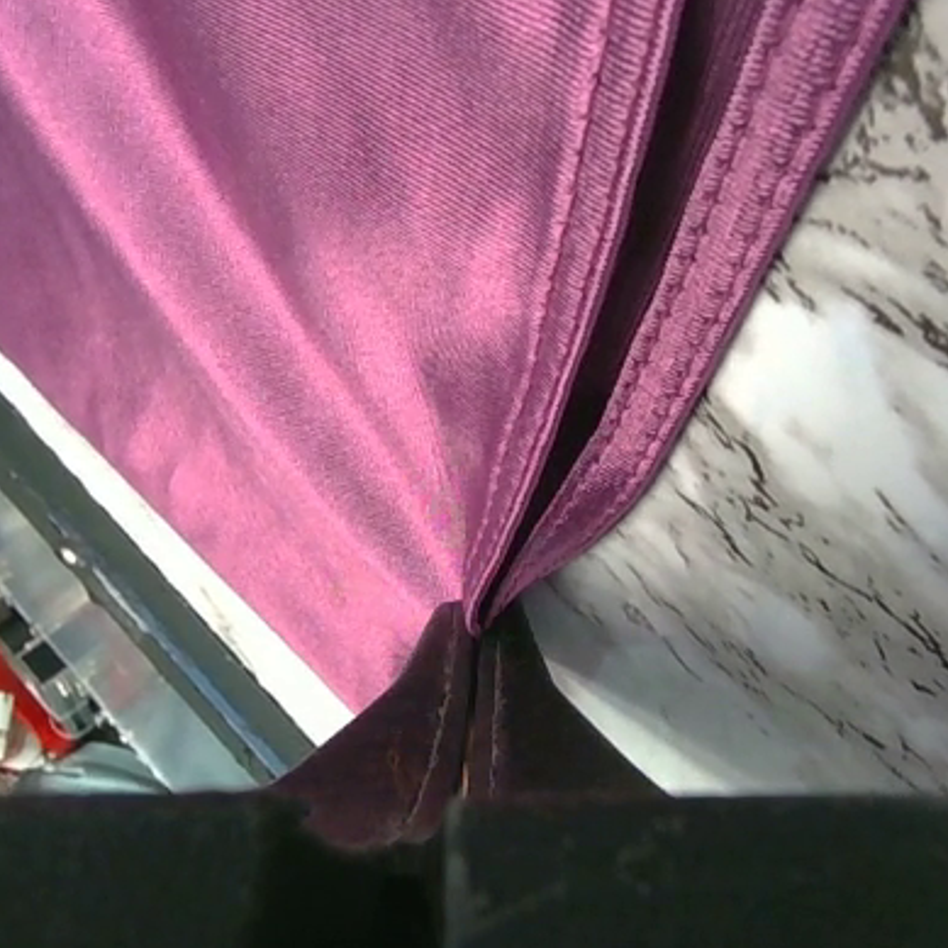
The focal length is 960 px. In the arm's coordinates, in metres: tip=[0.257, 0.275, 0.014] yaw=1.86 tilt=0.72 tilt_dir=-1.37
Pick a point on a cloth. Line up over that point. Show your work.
Cloth: at (376, 220)
Going straight down, the gripper lands at: (500, 613)
Offset right in the image ≈ -0.009 m
Offset up in the image ≈ 0.069 m
Image right, in the arm's axes = (cos(yaw), sin(yaw)) = (cos(1.86), sin(1.86)) = (-0.285, 0.958)
Image up, in the arm's axes = (-sin(yaw), cos(yaw)) = (-0.958, -0.285)
Move = offset right * image right + offset up * image up = -0.009 * (-0.285, 0.958) + 0.069 * (-0.958, -0.285) = (-0.064, -0.028) m
New position = tip + move = (0.257, 0.275) + (-0.064, -0.028) = (0.193, 0.247) m
Distance to move = sqrt((-0.064)^2 + (-0.028)^2) = 0.070 m
Lined up already (within 0.02 m)? 0.070 >= 0.02, so no
